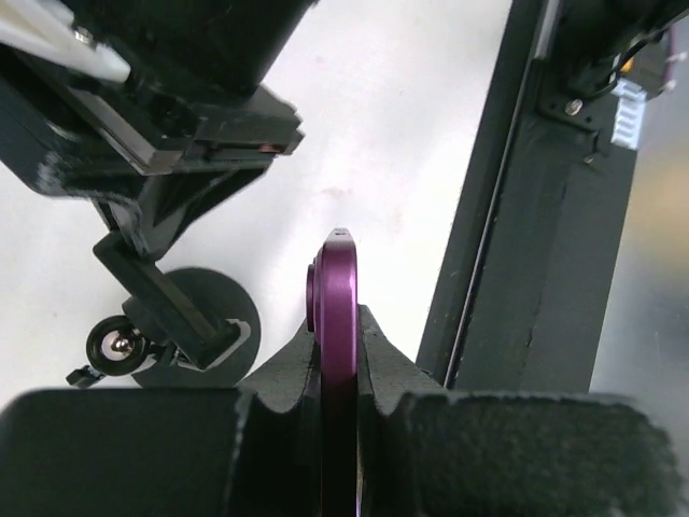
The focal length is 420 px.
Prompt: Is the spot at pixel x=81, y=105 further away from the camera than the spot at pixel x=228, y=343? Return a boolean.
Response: false

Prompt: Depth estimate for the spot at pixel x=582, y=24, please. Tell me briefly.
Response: Maybe 15.9 in.

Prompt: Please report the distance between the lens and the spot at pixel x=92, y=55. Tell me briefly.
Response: Somewhere near 3.3 in.

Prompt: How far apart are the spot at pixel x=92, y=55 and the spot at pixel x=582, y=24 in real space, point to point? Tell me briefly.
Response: The distance is about 18.3 in.

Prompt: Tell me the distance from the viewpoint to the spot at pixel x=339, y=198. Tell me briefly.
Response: It's about 15.3 in away.

